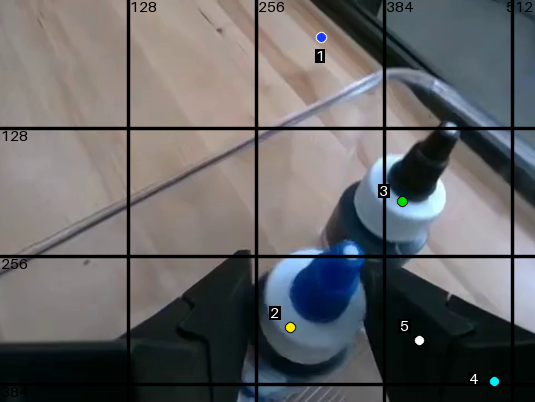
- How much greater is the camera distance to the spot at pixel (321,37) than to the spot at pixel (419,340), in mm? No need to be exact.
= 265
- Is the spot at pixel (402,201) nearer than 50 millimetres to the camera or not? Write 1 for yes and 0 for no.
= 0
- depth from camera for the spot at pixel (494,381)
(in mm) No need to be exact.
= 48
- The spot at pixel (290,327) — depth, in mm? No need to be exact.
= 87
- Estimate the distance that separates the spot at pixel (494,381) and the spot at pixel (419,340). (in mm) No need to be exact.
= 20
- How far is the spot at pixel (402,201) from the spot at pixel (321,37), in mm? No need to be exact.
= 268
